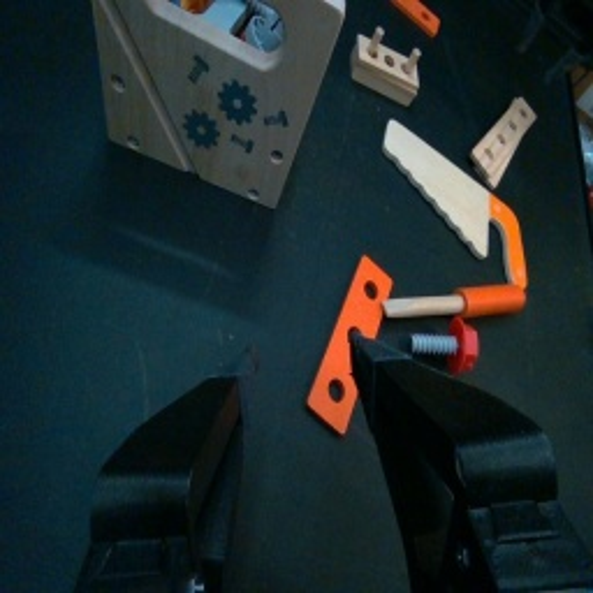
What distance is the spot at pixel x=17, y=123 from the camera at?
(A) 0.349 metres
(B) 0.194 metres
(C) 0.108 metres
(B) 0.194 metres
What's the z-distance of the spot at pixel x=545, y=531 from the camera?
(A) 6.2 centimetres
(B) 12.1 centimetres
(A) 6.2 centimetres
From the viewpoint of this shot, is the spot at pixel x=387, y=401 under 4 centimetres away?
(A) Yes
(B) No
(B) No
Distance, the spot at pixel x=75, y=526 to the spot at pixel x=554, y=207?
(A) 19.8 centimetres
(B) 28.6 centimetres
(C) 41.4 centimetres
(C) 41.4 centimetres
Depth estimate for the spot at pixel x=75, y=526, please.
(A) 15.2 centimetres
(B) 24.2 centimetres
(A) 15.2 centimetres
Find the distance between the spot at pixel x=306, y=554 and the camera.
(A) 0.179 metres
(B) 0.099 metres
(A) 0.179 metres
